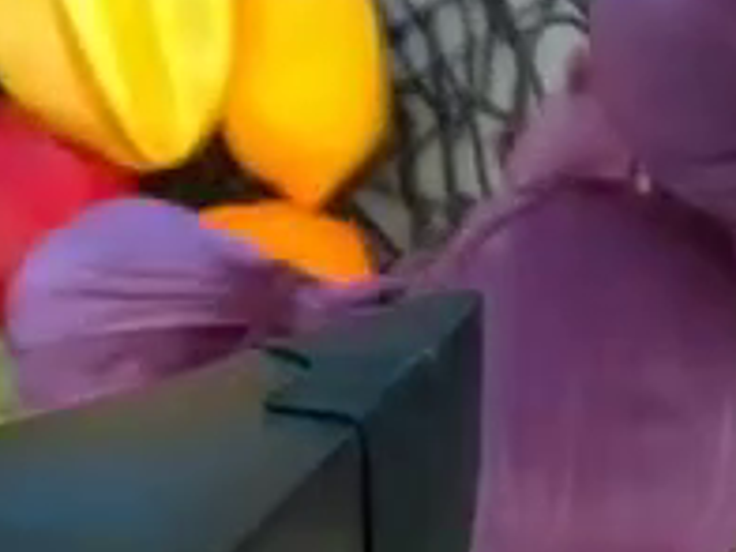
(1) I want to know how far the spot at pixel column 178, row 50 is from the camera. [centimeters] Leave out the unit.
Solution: 33.3
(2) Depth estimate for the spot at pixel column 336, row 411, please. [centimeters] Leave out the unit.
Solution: 6.7
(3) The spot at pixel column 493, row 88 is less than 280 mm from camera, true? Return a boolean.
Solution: False
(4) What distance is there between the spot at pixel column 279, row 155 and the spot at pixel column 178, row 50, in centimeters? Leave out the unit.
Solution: 4.0
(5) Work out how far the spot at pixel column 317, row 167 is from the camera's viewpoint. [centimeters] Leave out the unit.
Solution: 34.7
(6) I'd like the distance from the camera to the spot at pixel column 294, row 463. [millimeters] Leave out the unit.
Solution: 58
